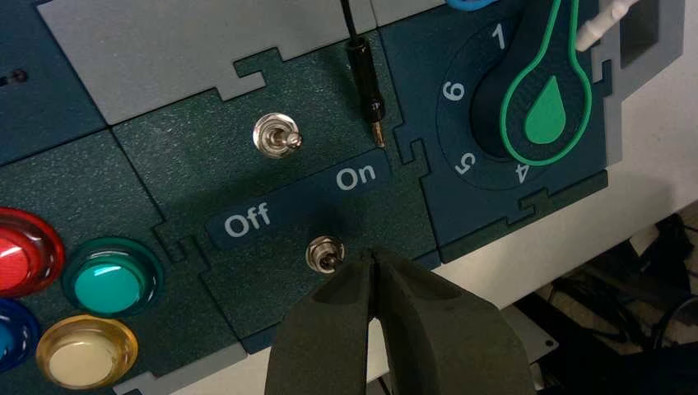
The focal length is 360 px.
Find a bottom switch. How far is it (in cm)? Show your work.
Location: (324, 253)
Edge pixels: (313, 270), (335, 238)
Apparent span = √((335 - 313)² + (270 - 238)²) = 39 px
Real span ≈ 1.7 cm
Depth = focal length × real span / apparent span = 360 × 1.7 / 39 = 15.7 cm
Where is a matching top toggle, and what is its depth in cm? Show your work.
Location: (275, 136)
Edge pixels: (255, 145), (296, 125)
Apparent span = √((296 - 255)² + (145 - 125)²) = 46 px
Real span ≈ 1.7 cm
Depth = focal length × real span / apparent span = 360 × 1.7 / 46 = 13.3 cm
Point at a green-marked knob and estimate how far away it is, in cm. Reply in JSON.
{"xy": [538, 95], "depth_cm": 13.5}
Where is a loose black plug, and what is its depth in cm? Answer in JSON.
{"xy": [366, 78], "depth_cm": 11.7}
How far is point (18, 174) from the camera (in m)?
0.12
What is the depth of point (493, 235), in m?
0.18
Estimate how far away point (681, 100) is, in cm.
29.7
